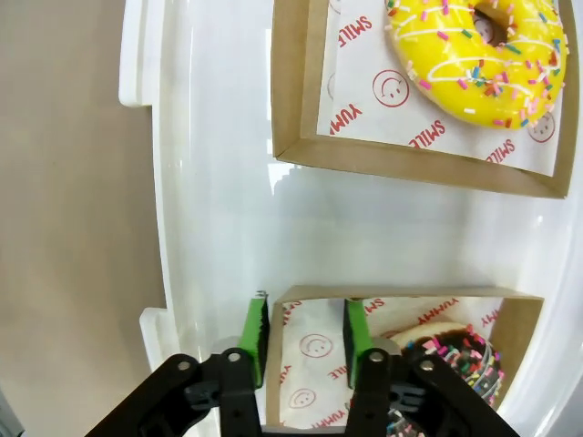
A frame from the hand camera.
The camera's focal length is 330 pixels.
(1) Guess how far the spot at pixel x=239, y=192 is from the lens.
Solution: 15.4 centimeters, roughly.
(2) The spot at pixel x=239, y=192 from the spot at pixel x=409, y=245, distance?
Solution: Close to 8.8 centimeters.
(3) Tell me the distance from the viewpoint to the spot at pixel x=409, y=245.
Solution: Maybe 16.0 centimeters.
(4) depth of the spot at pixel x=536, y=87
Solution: 10.4 centimeters from the camera.
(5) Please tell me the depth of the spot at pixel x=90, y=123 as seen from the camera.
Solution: The spot at pixel x=90, y=123 sits about 15.1 centimeters away.
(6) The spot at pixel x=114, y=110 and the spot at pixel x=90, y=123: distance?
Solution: Around 1.7 centimeters.
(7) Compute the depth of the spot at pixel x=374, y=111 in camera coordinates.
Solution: 14.1 centimeters from the camera.
